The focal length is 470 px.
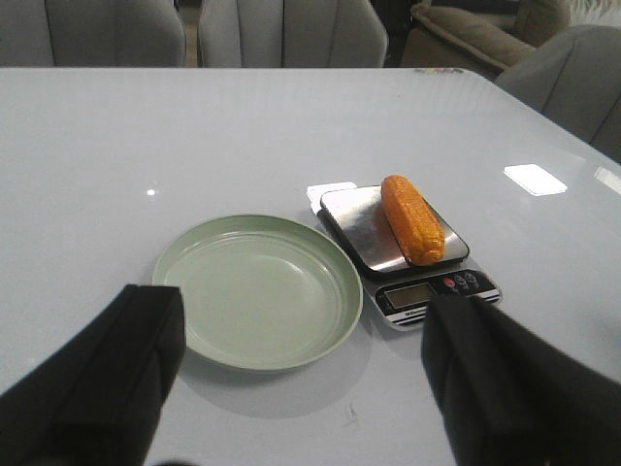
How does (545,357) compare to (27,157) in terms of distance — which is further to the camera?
(27,157)

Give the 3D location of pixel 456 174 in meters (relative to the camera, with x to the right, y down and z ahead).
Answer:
(0.224, -0.057, 0.734)

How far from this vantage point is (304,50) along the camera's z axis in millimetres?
1241

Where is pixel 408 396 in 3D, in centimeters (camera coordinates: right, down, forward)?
(8.3, 15.9, 41.1)

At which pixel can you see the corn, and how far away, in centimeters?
(412,218), 49.1 centimeters

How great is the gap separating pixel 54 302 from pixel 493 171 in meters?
0.63

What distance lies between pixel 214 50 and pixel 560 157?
2.444 ft

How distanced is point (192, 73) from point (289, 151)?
293mm

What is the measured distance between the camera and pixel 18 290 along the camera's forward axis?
0.43 metres

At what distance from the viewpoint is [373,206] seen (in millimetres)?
560

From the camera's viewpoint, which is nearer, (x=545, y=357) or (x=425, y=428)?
(x=545, y=357)

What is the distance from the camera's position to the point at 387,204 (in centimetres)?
53.5

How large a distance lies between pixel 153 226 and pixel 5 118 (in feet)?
1.00

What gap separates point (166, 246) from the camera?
507 millimetres

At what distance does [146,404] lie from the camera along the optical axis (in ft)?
0.28

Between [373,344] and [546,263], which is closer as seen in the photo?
[373,344]

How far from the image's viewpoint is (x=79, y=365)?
0.267 ft

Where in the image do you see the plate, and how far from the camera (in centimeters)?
(257, 289), 46.8 centimeters

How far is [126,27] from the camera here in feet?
3.31
